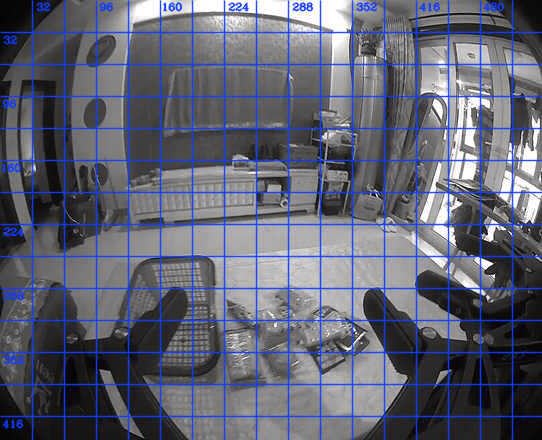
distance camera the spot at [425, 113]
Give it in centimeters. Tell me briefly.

About 147 cm.

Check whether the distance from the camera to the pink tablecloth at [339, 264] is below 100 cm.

Yep.

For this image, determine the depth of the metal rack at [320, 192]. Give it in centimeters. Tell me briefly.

Roughly 180 cm from the viewpoint.

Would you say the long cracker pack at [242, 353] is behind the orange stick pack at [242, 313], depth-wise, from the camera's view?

Nope.

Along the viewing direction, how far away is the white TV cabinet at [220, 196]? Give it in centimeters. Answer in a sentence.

It's about 159 cm away.

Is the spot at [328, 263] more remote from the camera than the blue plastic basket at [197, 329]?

Yep.

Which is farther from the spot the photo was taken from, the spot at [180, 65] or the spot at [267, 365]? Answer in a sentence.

The spot at [180, 65], it's more distant.

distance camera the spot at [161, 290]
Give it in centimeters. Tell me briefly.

39 cm or so.

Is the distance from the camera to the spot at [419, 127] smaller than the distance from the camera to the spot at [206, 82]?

Nope.

